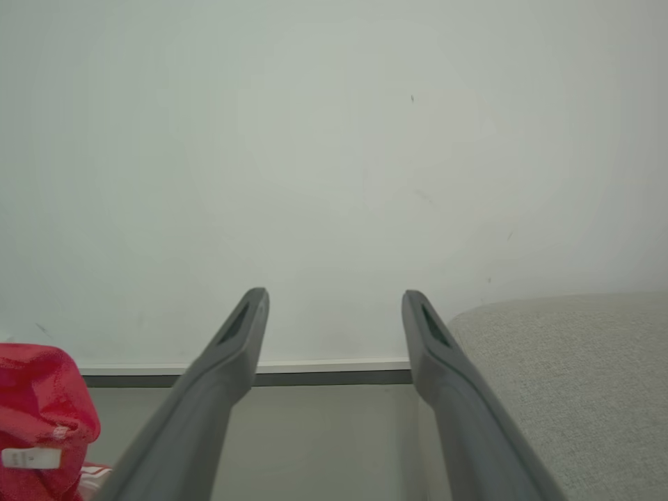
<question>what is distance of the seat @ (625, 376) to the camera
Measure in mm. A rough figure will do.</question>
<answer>268 mm.</answer>
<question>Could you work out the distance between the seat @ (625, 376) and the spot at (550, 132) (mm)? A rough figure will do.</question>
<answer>443 mm.</answer>
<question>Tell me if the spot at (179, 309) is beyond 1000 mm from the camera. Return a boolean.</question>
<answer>False</answer>
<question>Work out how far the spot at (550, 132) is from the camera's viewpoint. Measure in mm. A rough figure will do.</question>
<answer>569 mm.</answer>
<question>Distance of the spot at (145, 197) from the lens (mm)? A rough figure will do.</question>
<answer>666 mm.</answer>
